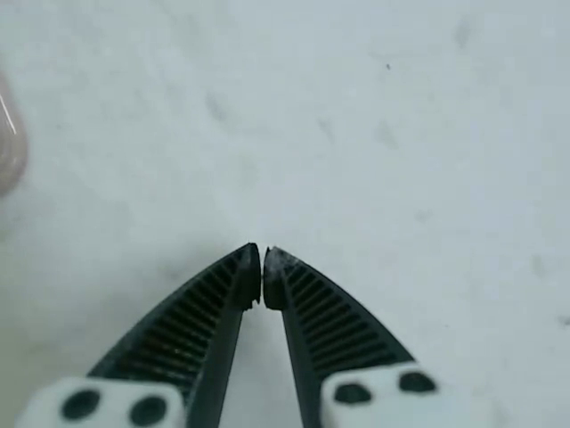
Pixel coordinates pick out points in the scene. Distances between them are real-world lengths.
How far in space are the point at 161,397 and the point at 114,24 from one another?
0.532 ft

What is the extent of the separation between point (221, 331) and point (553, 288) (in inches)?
6.79

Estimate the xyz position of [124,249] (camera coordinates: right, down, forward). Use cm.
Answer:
(-6.4, 1.7, 16.6)

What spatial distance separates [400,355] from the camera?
8.9 centimetres

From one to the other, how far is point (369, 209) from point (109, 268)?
0.115 m

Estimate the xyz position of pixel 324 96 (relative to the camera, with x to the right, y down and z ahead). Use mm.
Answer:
(21, -51, 188)

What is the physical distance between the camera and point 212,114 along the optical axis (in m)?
0.179

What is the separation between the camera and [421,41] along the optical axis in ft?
0.649

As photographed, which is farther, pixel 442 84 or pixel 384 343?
pixel 442 84

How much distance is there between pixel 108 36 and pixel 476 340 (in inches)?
8.42

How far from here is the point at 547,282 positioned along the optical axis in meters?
0.194

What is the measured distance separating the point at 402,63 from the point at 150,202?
13.4 centimetres

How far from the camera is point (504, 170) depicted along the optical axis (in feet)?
0.650

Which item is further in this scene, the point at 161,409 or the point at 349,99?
the point at 349,99

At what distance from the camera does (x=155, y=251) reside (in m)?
0.168

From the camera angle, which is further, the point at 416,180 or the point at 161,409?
the point at 416,180

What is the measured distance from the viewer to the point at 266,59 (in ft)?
0.607

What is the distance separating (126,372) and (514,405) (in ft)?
0.598

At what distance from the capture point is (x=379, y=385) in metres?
0.079

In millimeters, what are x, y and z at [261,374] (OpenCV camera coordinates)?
(-8, 69, 167)

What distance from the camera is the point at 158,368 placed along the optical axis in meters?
0.086
